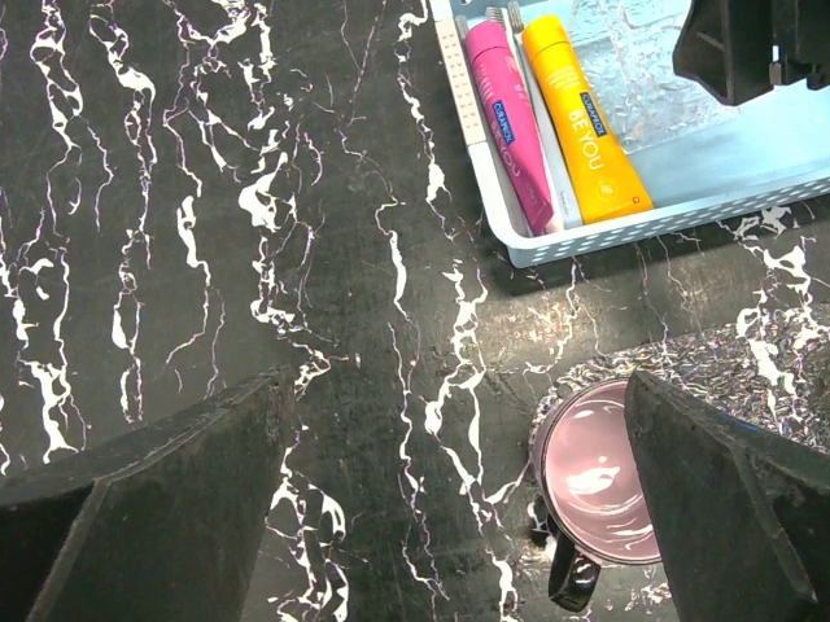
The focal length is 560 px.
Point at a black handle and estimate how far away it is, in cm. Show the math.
Location: (573, 575)
Opposite edges: (551, 569), (598, 575)
Size in the image = sqrt((598 - 551)^2 + (575 - 569)^2) = 47 px
Real size ≈ 2.5 cm
Distance from the camera = focal length * real size / size in the image = 560 * 2.5 / 47 = 29.8 cm
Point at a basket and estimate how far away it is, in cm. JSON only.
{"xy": [806, 143], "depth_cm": 38.3}
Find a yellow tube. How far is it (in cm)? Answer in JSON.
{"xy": [611, 193], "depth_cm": 37.1}
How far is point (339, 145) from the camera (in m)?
0.400
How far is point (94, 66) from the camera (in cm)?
41.7
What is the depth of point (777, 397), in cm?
36.1
